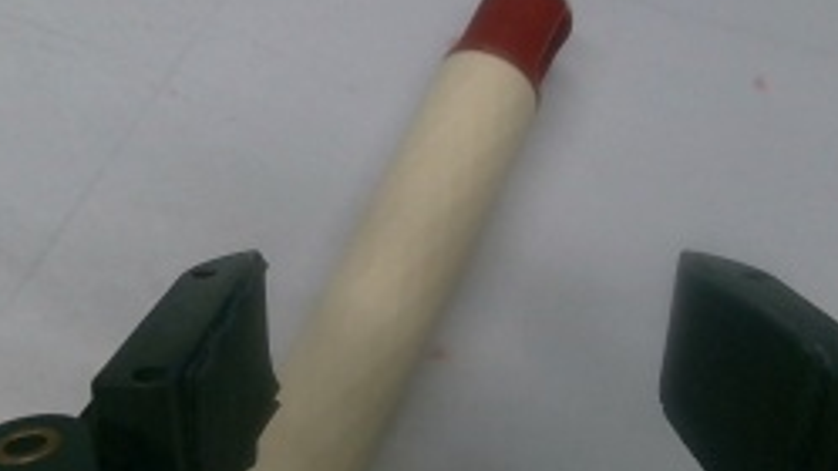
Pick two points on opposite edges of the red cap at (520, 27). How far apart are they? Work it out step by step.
True size: about 2.0 cm
Opposite edges: (480, 4), (555, 48)
Apparent size = sqrt((555 - 480)^2 + (48 - 4)^2) = 87 px
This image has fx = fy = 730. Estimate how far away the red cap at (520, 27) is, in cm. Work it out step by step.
Distance from the camera = focal length * true size / apparent size = 730 * 2.0 / 87 = 16.8 cm
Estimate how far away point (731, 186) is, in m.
0.168
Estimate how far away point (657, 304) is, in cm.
15.3
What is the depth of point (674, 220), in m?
0.163
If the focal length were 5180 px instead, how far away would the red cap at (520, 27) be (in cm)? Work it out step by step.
Distance from the camera = focal length * true size / apparent size = 5180 * 2.0 / 87 = 119.1 cm
